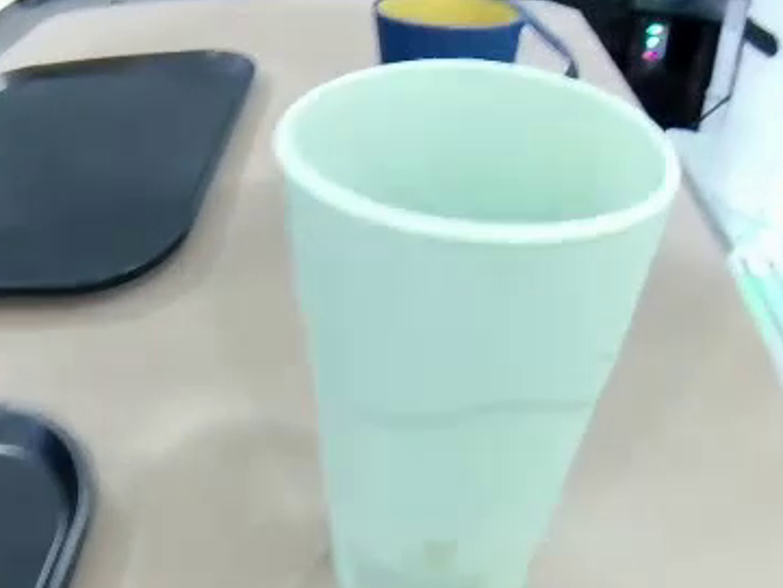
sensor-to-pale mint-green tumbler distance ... 21.1 cm
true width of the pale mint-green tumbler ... 7.3 cm
